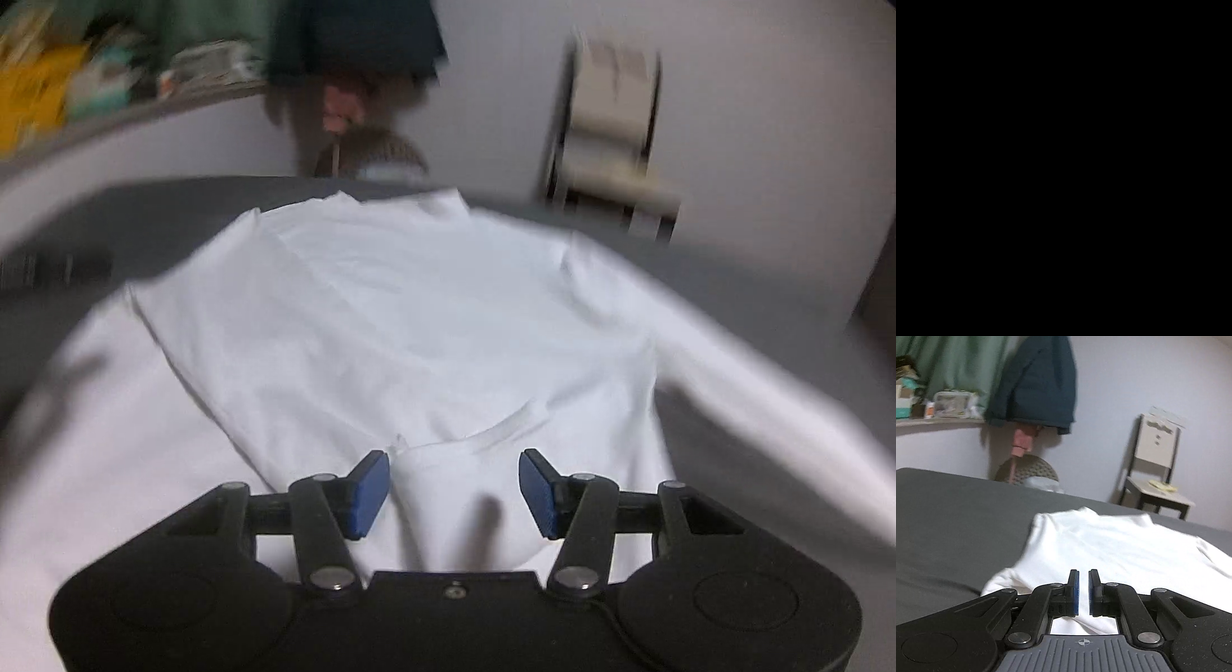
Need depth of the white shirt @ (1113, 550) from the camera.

0.348 m

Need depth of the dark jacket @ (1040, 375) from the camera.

1.106 m

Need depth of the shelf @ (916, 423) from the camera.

0.600 m

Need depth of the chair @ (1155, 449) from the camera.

1.551 m

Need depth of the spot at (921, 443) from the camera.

0.688 m

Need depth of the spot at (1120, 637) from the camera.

0.058 m

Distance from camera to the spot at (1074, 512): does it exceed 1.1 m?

No

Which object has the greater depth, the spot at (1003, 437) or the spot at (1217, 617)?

The spot at (1003, 437)

